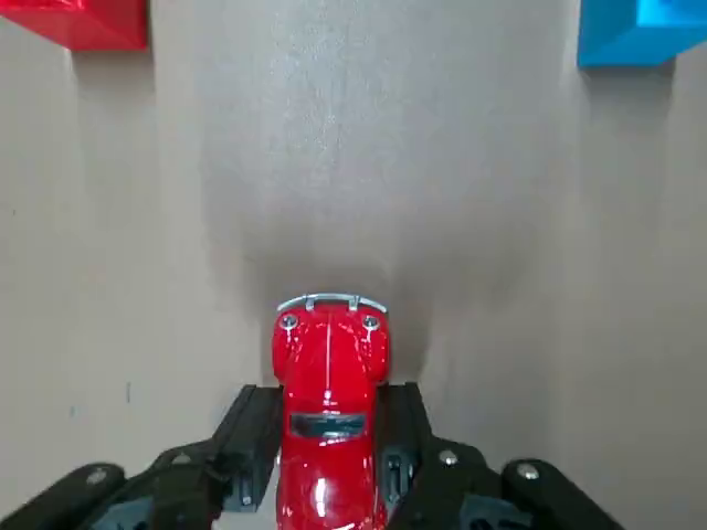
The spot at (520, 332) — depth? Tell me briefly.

17.9 cm or so.

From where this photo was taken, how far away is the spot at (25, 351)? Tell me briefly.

Around 18.7 cm.

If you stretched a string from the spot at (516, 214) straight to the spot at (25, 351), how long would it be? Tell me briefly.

Somewhere around 21.9 cm.

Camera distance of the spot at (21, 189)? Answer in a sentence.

The camera is 17.7 cm from the spot at (21, 189).

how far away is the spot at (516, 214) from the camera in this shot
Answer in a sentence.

It's about 17.3 cm away.

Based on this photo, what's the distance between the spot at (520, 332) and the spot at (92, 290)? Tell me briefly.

approx 18.4 cm

